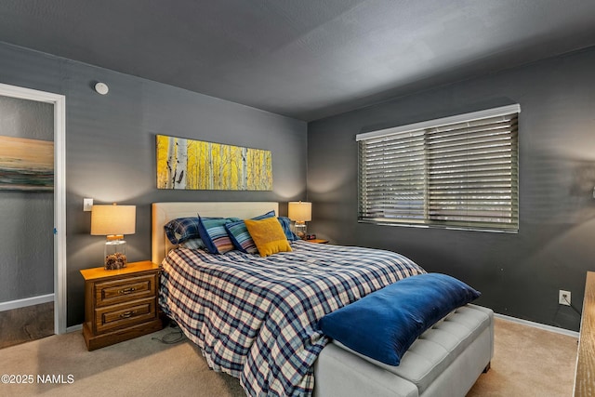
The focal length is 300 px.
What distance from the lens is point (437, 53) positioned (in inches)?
103

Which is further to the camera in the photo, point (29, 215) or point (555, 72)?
point (29, 215)

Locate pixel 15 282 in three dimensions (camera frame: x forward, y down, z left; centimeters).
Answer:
(344, 96, 323)

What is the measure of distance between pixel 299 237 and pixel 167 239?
5.86 feet

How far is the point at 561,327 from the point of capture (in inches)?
106

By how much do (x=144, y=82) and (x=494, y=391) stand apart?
4022mm

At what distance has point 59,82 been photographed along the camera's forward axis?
2.74 metres

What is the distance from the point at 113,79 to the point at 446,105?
11.6 ft

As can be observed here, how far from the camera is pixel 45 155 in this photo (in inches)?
142

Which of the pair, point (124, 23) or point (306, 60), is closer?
point (124, 23)

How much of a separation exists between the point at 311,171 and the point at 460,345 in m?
3.47

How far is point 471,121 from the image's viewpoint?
3.18 m

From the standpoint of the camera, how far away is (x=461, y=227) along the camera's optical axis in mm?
3262

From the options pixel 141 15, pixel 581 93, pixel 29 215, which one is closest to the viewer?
pixel 141 15

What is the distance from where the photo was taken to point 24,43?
248cm

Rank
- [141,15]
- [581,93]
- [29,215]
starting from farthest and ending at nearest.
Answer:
[29,215]
[581,93]
[141,15]

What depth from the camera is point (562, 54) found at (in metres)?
2.66

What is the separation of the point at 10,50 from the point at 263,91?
2.25 m

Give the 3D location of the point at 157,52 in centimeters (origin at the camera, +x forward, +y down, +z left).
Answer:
(260, -126, 121)

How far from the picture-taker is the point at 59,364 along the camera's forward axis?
2.22 meters

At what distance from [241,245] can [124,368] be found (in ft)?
4.32

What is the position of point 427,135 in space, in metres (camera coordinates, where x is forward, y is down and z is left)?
(3.54, -0.74, -1.53)
